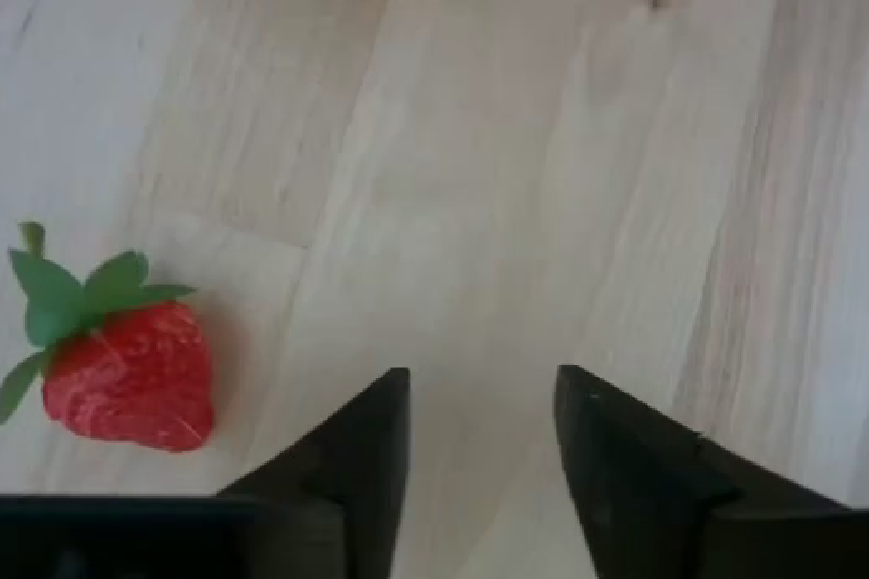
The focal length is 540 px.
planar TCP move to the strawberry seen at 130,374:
65mm left; 7mm up
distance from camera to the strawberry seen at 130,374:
101mm
